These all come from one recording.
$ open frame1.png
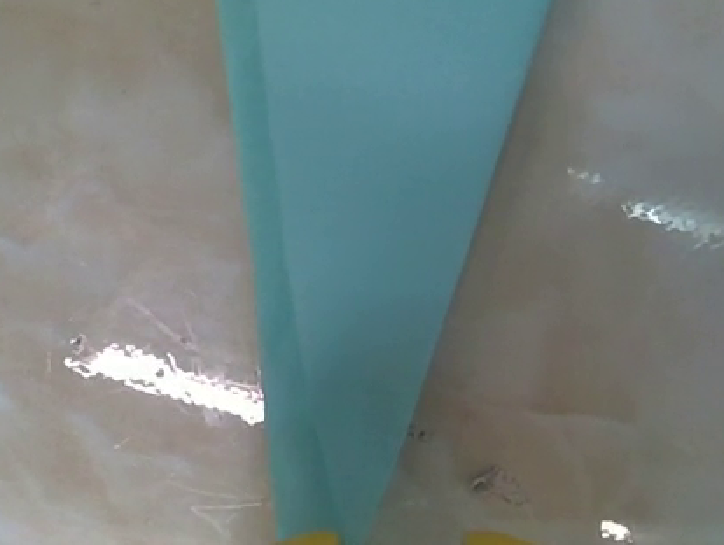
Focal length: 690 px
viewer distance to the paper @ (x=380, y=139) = 3.4 in.
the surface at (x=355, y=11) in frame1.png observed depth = 3.3 in.
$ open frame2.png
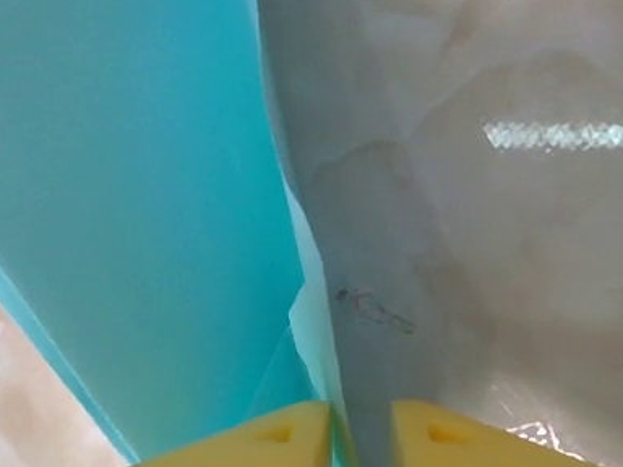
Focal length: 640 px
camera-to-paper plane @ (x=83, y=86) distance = 3.1 in.
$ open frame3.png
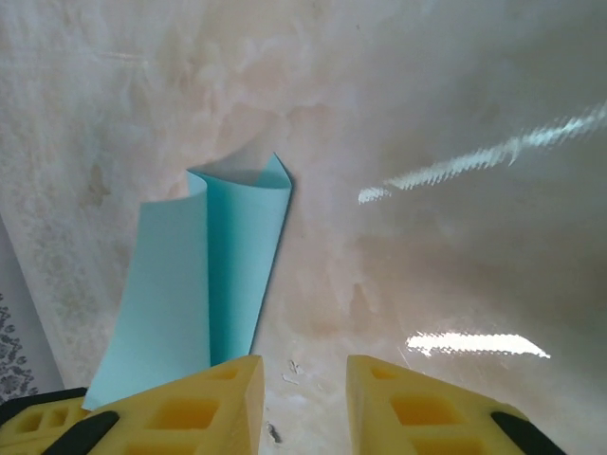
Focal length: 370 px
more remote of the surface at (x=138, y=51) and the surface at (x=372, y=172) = The surface at (x=138, y=51).
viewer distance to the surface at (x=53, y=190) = 14.4 in.
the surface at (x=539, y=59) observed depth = 3.1 in.
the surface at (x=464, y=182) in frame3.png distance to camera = 3.8 in.
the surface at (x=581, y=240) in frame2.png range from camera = 3.7 in.
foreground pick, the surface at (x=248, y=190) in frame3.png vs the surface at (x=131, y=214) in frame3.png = The surface at (x=248, y=190) in frame3.png.
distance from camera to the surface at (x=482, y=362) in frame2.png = 4.2 in.
